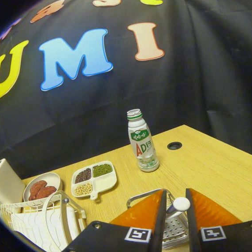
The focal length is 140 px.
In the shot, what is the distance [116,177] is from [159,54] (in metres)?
0.708

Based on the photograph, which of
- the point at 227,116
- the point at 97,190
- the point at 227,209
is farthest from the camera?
the point at 227,116

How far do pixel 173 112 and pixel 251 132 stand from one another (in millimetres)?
435

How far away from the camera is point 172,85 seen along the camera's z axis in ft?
2.404

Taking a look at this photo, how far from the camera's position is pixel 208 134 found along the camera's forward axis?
76.3 cm

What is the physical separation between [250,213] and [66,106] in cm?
74.6

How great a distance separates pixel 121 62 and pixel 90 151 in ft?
1.683

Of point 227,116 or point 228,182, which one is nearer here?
point 228,182

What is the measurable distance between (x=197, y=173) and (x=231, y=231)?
0.937ft

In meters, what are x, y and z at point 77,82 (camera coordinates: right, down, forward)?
(-0.242, -0.225, 0.625)

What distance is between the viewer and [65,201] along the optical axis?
0.241 m

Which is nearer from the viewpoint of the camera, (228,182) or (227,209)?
(227,209)

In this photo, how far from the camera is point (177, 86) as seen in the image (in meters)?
0.740

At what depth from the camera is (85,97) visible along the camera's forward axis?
25.60 inches

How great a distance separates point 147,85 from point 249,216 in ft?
2.377

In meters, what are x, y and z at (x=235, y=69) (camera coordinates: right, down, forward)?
(0.476, -0.326, 0.483)

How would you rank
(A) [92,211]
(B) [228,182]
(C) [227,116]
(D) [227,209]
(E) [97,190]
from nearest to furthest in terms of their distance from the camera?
(D) [227,209], (B) [228,182], (A) [92,211], (E) [97,190], (C) [227,116]

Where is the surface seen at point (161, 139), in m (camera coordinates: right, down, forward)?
(0.133, 0.061, 0.539)

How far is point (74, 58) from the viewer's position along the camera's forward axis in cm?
59.2

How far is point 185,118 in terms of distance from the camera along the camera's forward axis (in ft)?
2.618

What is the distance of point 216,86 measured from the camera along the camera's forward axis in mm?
621

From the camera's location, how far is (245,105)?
48.3 centimetres
